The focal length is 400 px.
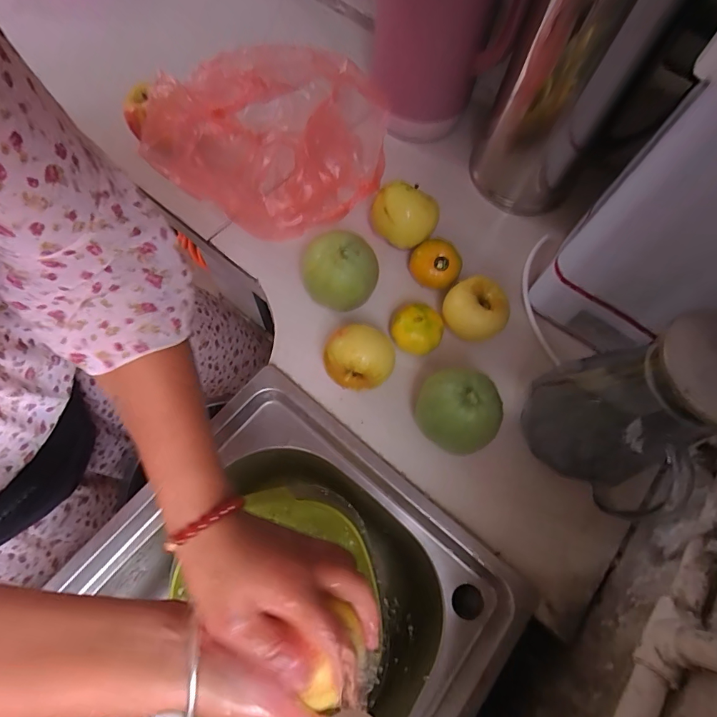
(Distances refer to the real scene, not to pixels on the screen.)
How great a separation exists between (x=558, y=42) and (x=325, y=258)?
421mm

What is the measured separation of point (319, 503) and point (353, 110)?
19.46 inches

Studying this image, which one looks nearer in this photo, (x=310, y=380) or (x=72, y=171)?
(x=72, y=171)

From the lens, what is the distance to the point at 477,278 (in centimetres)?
45.7

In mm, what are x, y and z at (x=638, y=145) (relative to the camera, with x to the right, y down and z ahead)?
(313, -238, 452)

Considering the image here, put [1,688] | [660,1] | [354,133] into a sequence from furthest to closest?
[354,133], [660,1], [1,688]

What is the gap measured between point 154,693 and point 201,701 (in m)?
0.027

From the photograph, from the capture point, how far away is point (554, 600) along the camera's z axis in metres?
0.396

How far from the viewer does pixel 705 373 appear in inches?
10.59

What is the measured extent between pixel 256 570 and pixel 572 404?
339 mm

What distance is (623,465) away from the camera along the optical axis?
1.214 feet

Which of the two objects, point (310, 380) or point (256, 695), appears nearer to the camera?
point (256, 695)

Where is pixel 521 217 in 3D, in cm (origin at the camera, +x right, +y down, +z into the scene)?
(22.8, -19.7, 56.4)

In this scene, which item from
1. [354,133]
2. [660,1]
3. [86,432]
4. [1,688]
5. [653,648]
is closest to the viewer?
[1,688]

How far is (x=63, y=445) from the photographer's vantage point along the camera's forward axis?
45.6cm

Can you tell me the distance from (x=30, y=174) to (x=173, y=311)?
11.0cm

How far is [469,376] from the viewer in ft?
1.255

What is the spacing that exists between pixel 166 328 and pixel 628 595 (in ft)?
1.511

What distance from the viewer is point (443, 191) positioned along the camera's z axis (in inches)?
22.92

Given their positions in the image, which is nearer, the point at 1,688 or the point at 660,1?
the point at 1,688

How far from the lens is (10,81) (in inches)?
7.66

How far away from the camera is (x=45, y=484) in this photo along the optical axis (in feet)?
1.425

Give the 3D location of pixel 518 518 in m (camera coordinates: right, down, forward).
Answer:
(0.169, 0.169, 0.429)
